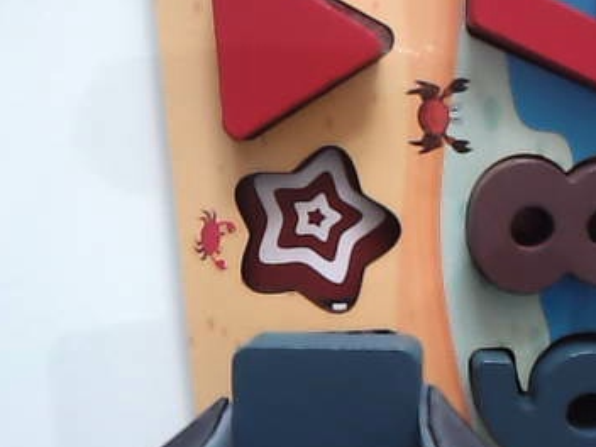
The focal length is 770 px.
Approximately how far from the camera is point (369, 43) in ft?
0.496

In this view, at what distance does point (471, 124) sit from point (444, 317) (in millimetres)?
42

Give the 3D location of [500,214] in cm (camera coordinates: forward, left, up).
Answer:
(15.4, -4.1, 0.2)

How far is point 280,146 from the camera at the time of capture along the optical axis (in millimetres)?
164

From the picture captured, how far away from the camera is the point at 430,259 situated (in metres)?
0.164

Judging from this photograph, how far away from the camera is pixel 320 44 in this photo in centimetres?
15.2

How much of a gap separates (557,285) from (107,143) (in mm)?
100

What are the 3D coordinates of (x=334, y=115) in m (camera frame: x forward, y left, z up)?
(0.162, -0.008, 0.022)

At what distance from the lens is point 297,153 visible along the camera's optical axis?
16.4cm

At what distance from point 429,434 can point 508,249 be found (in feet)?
0.215

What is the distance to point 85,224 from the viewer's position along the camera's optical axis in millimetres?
170

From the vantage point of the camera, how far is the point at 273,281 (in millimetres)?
170

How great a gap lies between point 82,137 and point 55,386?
0.181 feet

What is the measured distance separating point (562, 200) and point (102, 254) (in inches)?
3.85

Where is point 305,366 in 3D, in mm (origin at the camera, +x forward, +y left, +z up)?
(108, -1, -20)

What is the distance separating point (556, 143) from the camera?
0.158m

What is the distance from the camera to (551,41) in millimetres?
149

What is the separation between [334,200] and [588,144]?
2.16 inches
